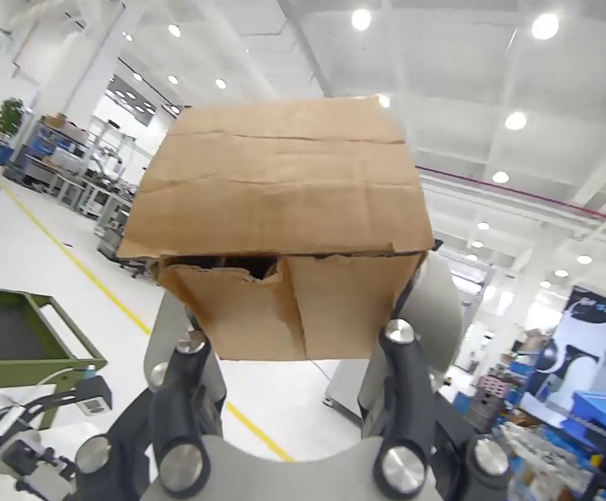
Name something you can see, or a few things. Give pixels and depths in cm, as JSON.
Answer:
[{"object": "potted green plant", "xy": [7, 113], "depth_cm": 506.2}]

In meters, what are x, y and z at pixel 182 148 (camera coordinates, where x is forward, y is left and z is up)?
(0.090, 0.038, 0.031)

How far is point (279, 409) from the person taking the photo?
8.171 ft

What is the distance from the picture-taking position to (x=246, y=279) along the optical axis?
0.08 metres

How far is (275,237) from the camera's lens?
2.95 inches

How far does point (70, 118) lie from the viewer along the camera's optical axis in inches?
194.18

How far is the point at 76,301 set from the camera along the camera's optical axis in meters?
2.65

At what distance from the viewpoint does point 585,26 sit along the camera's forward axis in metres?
2.67

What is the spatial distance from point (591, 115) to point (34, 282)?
20.970 feet

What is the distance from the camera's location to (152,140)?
679.1 cm

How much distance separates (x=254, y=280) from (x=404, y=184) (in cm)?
4.8

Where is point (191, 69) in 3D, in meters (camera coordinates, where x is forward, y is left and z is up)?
(6.506, 2.513, 3.946)

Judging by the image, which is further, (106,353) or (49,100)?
(49,100)

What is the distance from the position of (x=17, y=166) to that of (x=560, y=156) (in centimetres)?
894.8

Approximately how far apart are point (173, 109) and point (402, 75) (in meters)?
5.38

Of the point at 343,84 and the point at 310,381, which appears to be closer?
the point at 310,381

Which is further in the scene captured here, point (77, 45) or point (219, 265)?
point (77, 45)

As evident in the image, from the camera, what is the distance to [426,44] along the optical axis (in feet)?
12.52
